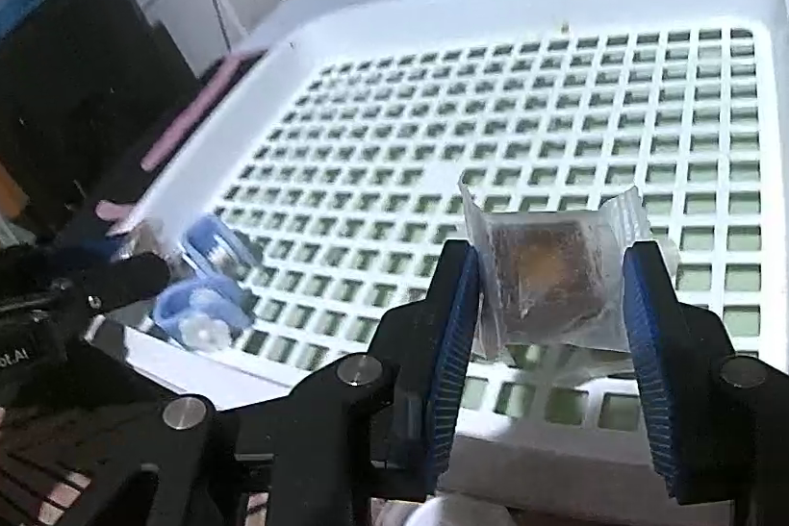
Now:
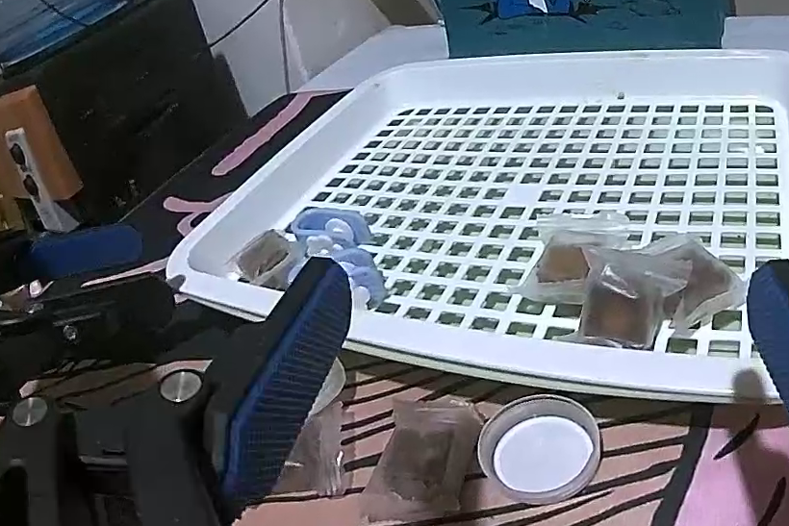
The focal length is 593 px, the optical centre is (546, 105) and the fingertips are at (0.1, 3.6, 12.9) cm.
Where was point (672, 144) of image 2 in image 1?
[624, 92]
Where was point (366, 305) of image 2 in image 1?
[257, 346]
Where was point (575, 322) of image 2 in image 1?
[489, 365]
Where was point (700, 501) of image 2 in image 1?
out of view
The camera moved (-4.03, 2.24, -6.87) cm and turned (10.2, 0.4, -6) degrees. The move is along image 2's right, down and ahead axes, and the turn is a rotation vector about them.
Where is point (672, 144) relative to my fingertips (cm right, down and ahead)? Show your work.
Match in image 1: (624, 92)
Lens distortion: small
Without the rotation = (624, 92) rotated by (-10.2, -0.4, 6) degrees = (616, 206)
Parallax in y = 206 − 144 = 62 px
Pixels from centre = 206 − 105 = 101 px
Depth = (focal length × move down − pixels from centre × move ahead) ÷ parallax = (593 × 2.24 − 101 × (-6.87)) ÷ 62 = (1328.32 − (-693.87)) ÷ 62 = 2022.19 ÷ 62 = 32.6 cm
Right of the camera = (x − centre x) × depth ÷ focal length = (672 − 546) × 32.6 ÷ 593 = 6.9 cm
Down from the camera = (y − centre y) × depth ÷ focal length = (144 − 105) × 32.6 ÷ 593 = 2.1 cm
From the fingertips = (right, down, depth) − fingertips = (6.9, 2.1, 32.6) − (0.1, 3.6, 12.9) = (6.8, -1.5, 19.7) cm
Between the fingers? no
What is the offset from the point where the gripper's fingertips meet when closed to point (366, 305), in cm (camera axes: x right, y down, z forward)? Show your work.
Match in image 1: (257, 346)
Lens distortion: too large to triangulate
Depth ≈ 23.7 cm
Right of the camera ≈ -7.8 cm
Down from the camera ≈ 8.6 cm
From the fingertips = (right, down, depth) − fingertips = (-7.8, 8.6, 23.7) − (0.1, 3.6, 12.9) = (-7.9, 5.0, 10.8) cm
Between the fingers? no
